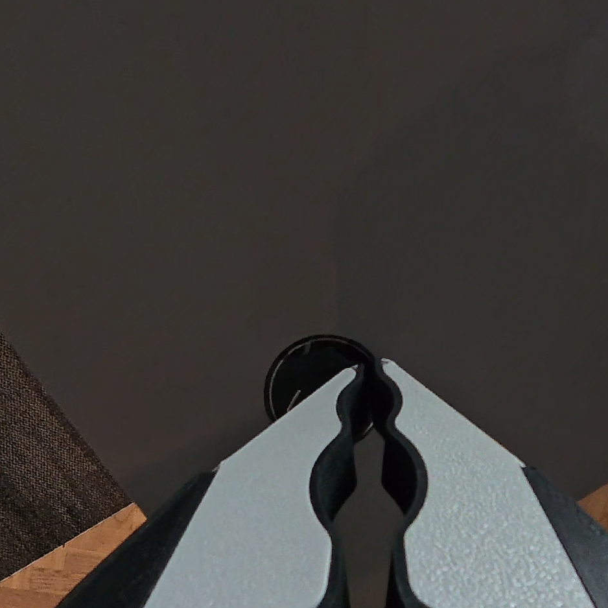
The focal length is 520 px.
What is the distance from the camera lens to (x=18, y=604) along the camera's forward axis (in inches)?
50.08

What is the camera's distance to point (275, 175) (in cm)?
16.2

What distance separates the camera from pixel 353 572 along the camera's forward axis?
0.496 ft

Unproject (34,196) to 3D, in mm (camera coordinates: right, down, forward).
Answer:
(-70, -25, 162)

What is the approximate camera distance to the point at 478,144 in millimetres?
162

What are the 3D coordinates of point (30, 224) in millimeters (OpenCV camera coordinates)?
(-72, -18, 162)

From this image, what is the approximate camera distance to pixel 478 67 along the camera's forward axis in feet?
0.534

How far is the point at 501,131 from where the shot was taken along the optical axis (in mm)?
162

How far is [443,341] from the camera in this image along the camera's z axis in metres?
0.159

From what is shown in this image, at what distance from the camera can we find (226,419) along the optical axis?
0.157m

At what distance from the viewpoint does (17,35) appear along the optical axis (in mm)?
162
